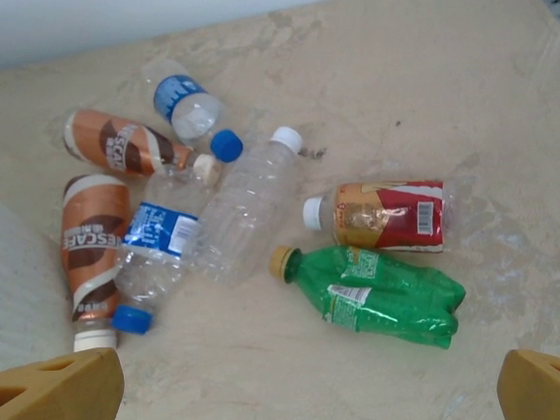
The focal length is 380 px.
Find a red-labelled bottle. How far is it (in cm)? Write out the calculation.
Position in the image: (388, 215)
Opposite edges: (303, 216), (451, 216)
Size in the image = 451 - 303 = 148 px
Real size ~ 12.7 cm
Distance from the camera = focal length * real size / size in the image = 380 * 12.7 / 148 = 32.6 cm
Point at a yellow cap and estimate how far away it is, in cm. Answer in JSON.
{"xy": [280, 261], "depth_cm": 32.8}
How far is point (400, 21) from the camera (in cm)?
49.3
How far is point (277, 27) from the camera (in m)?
0.525
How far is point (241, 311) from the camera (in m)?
0.343
